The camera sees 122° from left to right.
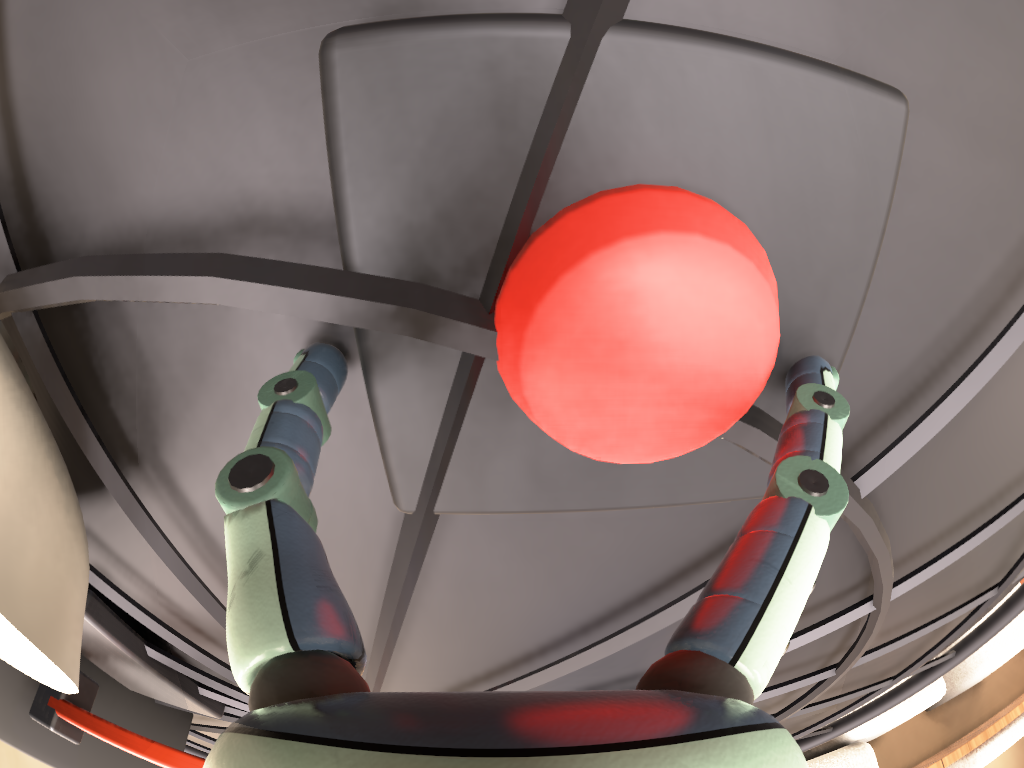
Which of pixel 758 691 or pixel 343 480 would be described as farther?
pixel 343 480

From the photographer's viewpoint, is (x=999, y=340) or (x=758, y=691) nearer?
(x=758, y=691)

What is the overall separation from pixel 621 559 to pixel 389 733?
127mm

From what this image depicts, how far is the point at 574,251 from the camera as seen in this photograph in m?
0.062

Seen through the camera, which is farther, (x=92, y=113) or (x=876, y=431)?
(x=876, y=431)

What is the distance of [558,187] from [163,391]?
10.8 cm

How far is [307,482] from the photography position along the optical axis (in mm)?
68

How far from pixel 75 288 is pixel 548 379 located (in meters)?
0.092

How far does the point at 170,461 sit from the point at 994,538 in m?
0.412

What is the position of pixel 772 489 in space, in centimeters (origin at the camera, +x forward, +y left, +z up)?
(5.7, -3.5, -1.4)

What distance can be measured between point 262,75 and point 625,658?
9.63 inches

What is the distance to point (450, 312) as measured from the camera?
0.073 meters

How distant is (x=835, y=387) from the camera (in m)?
0.080

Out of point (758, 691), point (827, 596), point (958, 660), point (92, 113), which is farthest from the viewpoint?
point (958, 660)

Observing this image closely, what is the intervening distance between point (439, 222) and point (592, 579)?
0.127 metres

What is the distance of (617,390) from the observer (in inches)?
2.67

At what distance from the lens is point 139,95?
61 millimetres

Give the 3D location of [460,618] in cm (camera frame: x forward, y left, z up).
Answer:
(16.5, 1.9, -8.8)

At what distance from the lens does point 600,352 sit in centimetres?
6.4

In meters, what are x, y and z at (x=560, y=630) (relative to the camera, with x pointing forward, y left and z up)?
(0.172, -0.019, -0.098)

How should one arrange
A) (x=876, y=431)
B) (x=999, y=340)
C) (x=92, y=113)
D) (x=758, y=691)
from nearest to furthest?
(x=758, y=691) → (x=92, y=113) → (x=999, y=340) → (x=876, y=431)

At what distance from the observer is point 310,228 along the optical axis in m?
0.081

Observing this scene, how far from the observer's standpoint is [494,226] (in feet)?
0.225
